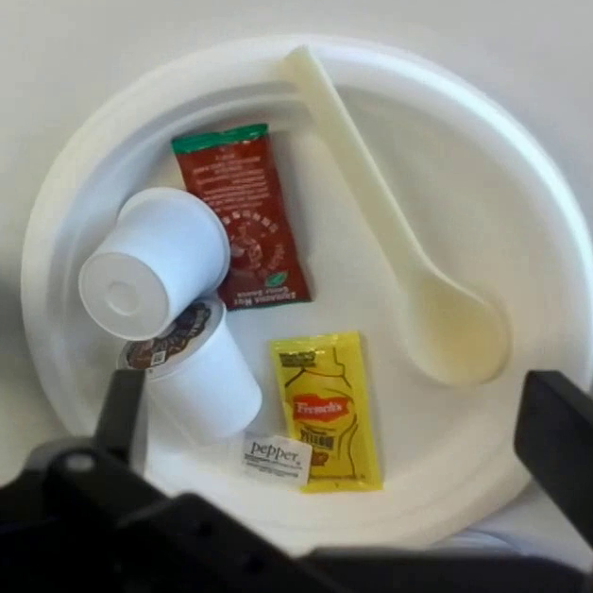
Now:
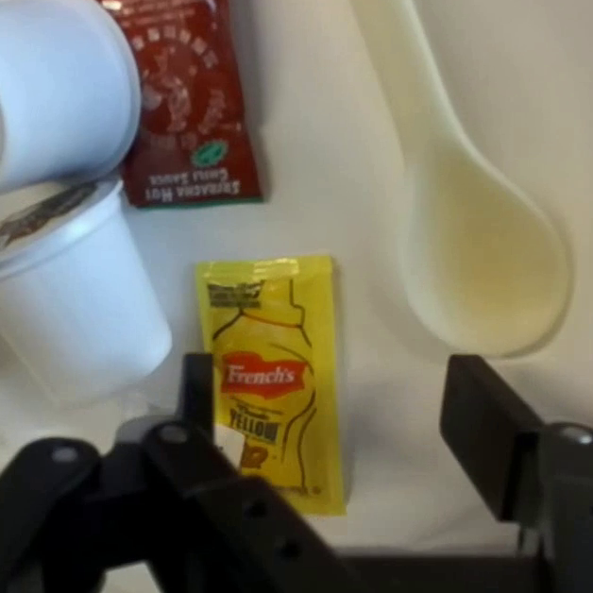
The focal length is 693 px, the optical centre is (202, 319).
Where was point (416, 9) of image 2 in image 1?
[398, 189]
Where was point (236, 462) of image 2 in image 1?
[307, 463]
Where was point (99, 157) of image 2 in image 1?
[207, 289]
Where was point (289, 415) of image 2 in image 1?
[340, 430]
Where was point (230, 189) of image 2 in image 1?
[290, 296]
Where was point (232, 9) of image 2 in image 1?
[285, 198]
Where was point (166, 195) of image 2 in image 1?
[248, 302]
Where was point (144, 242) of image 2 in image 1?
[236, 334]
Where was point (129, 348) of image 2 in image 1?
[240, 407]
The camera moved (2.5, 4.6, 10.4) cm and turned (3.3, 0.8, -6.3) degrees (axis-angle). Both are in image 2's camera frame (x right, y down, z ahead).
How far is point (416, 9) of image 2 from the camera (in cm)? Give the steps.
In image 1: (398, 189)
Lens distortion: small
Corrected for the turn = (398, 189) rotated by (-3.3, -0.8, 6.3) degrees = (397, 252)
Parallax in y = 252 − 9 = 243 px
Pixels from centre = 252 − 319 = -67 px
Depth = (focal length × move down − pixels from centre × move ahead) / parallax = (693 × 4.6 − (-67) × 10.4) / 243 = (3187.8 − (-696.8)) / 243 = 3884.6 / 243 = 16.0 cm
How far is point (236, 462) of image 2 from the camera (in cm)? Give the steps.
In image 1: (307, 463)
Lens distortion: small
Corrected for the turn = (307, 463) rotated by (-3.3, -0.8, 6.3) degrees = (280, 515)
Parallax in y = 515 − 462 = 53 px
Pixels from centre = 515 − 319 = 196 px
Depth = (focal length × move down − pixels from centre × move ahead) / parallax = (693 × 4.6 − 196 × 10.4) / 53 = (3187.8 − 2038.4) / 53 = 1149.4 / 53 = 21.7 cm
